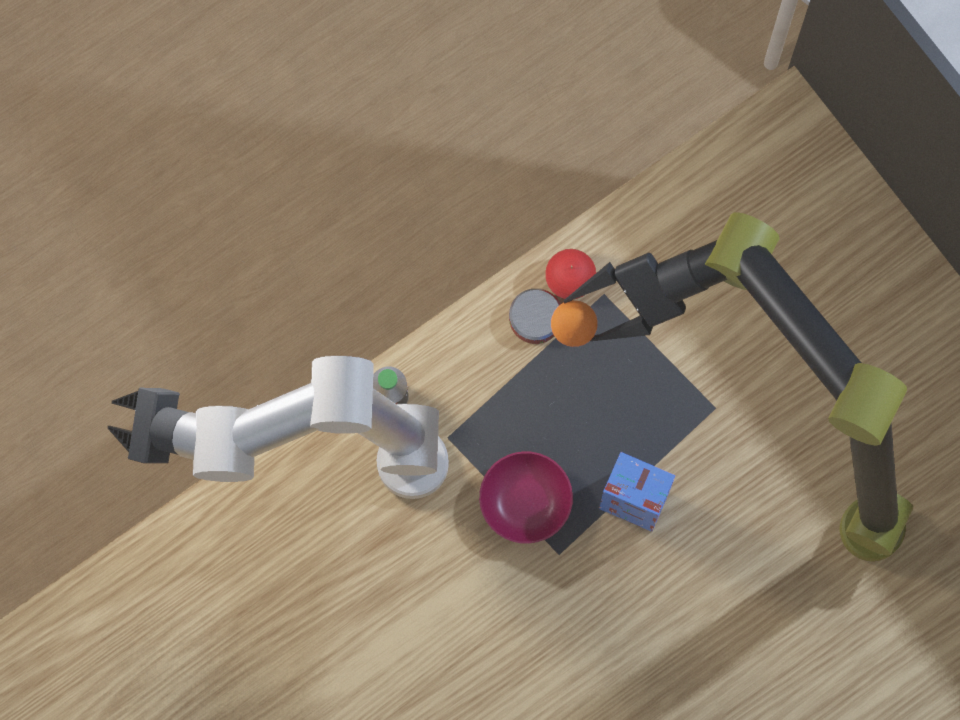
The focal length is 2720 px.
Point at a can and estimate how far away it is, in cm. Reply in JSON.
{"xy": [533, 315], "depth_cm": 432.0}
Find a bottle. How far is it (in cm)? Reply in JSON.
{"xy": [391, 384], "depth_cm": 419.2}
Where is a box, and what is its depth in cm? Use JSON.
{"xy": [636, 491], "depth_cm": 413.6}
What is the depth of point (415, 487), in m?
4.26
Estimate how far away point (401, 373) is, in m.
4.23
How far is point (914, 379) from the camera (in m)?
4.33
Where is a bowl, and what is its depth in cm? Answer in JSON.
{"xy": [525, 497], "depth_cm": 428.5}
